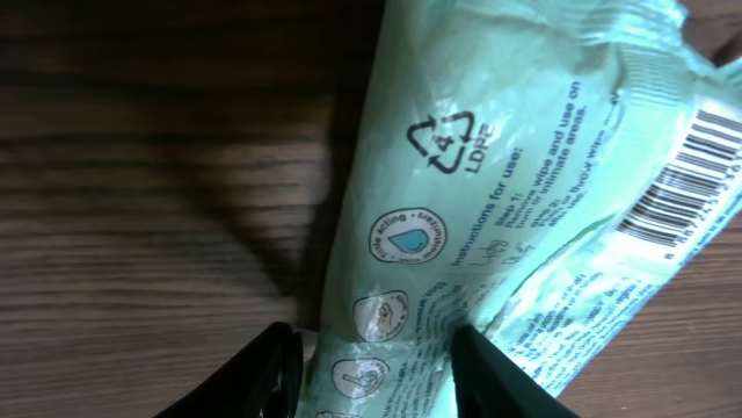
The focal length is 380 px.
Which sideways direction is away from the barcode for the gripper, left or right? left
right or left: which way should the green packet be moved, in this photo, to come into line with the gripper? left
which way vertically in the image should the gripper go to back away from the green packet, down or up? down
